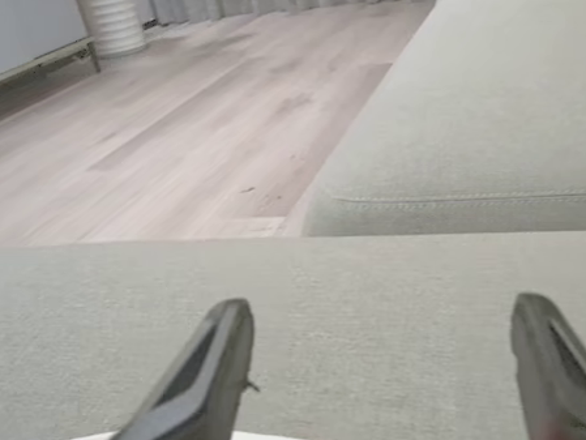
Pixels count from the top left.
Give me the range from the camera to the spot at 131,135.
218cm.
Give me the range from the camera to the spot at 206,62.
298cm.
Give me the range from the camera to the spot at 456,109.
69cm.
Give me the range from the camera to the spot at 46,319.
42cm.
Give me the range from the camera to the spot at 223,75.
273cm.
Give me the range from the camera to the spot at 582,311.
31cm.
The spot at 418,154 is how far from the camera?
63cm.
